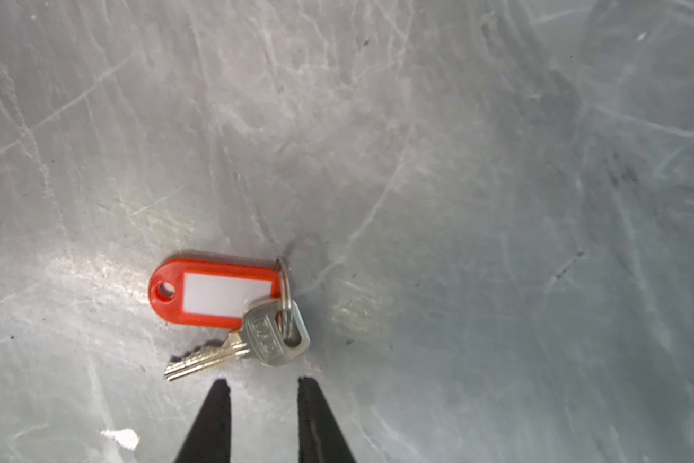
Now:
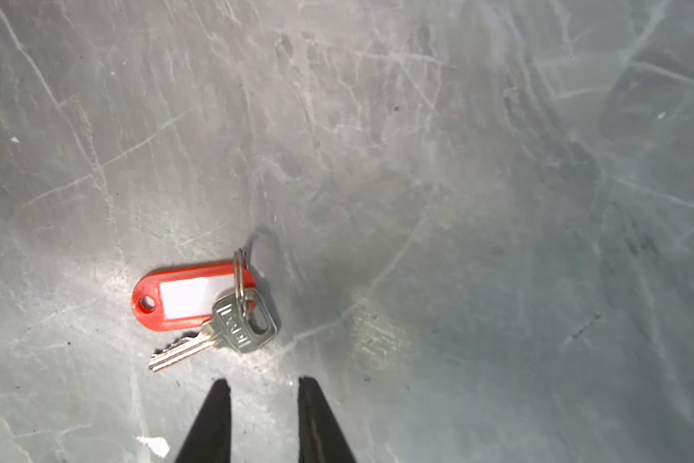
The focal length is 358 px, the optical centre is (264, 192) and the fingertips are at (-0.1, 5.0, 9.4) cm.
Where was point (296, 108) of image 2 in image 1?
[254, 48]
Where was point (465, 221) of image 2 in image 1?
[444, 164]
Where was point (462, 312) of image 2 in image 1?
[445, 261]
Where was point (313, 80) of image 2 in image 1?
[271, 15]
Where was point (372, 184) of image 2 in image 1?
[344, 130]
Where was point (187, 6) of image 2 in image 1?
out of view
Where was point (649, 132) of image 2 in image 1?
[629, 55]
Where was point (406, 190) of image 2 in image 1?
[381, 134]
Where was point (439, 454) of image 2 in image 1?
[427, 411]
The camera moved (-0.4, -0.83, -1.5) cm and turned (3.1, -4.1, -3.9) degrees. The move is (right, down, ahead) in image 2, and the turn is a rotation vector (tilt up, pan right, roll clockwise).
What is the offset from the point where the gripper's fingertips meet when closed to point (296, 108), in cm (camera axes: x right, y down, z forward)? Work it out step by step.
Same point in image 1: (254, 48)
Lens distortion: small
Without the rotation = (254, 48) rotated by (-3.1, 4.1, 3.9) degrees = (289, 70)
Disparity in y = 70 - 108 = -38 px
Pixels from centre = 70 - 192 = -122 px
Depth = (focal length * move down - pixels from centre * move ahead) / disparity = (358 * (-0.83) - (-122) * (-1.5)) / (-38) = (-297.14 - 183) / (-38) = -480.14 / (-38) = 12.6 cm
Right of the camera: about 1.1 cm
Down from the camera: about -2.8 cm
From the fingertips = (right, down, depth) - fingertips = (1.1, -2.8, 12.6) - (-0.1, 5.0, 9.4) = (1.2, -7.8, 3.2) cm
If I closed now, would that point be between the fingertips? no
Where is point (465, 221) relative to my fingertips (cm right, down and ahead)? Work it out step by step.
Same point in image 1: (444, 164)
Lens distortion: small, but non-square pixels can throw off triangulation
Estimated depth: about 13.4 cm
Right of the camera = (x - centre x) * depth / focal length = (465 - 264) * 13.4 / 358 = 7.5 cm
Down from the camera = (y - centre y) * depth / focal length = (221 - 192) * 13.4 / 358 = 1.1 cm
From the fingertips = (right, down, depth) - fingertips = (7.5, 1.1, 13.4) - (-0.1, 5.0, 9.4) = (7.6, -3.9, 4.0) cm
If I closed now, would that point be between the fingertips? no
